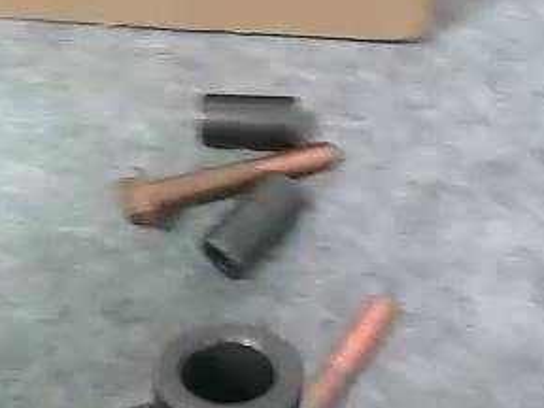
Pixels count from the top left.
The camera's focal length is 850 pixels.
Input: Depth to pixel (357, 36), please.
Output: Approx. 12.9in.
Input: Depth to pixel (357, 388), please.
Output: Approx. 10.1in.
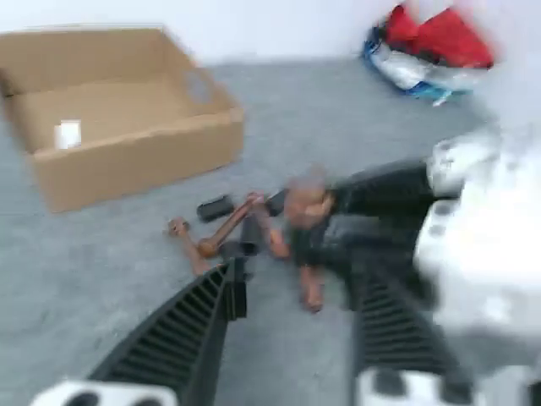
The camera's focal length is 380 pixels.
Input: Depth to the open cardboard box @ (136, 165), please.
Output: Approx. 12.8in.
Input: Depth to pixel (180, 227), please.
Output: Approx. 12.9in.
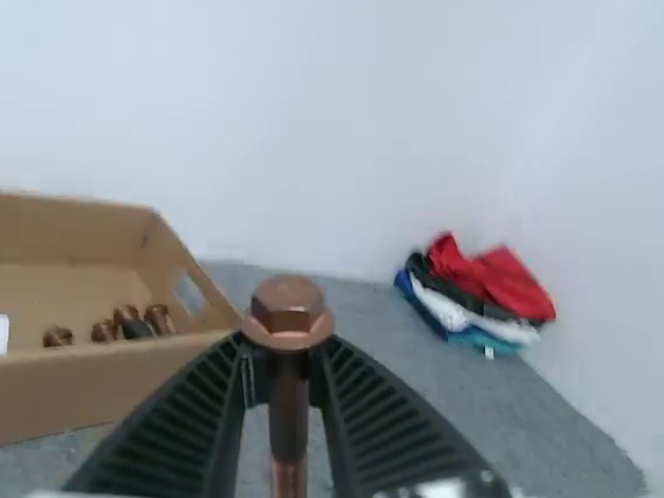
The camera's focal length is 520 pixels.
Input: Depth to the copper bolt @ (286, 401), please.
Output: Approx. 5.0in.
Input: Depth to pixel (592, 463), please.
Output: Approx. 23.8in.
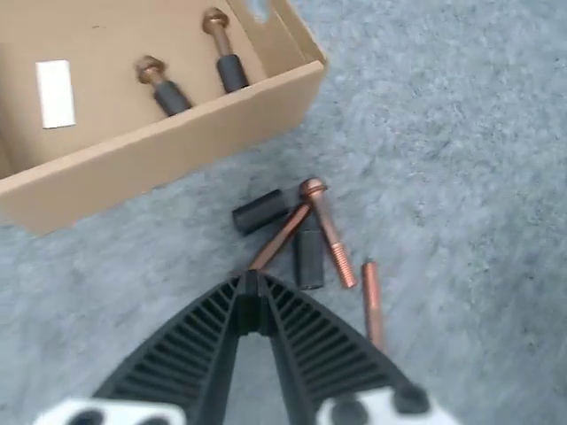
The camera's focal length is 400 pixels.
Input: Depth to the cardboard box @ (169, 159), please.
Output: Approx. 9.2in.
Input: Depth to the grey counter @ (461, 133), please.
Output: Approx. 12.3in.
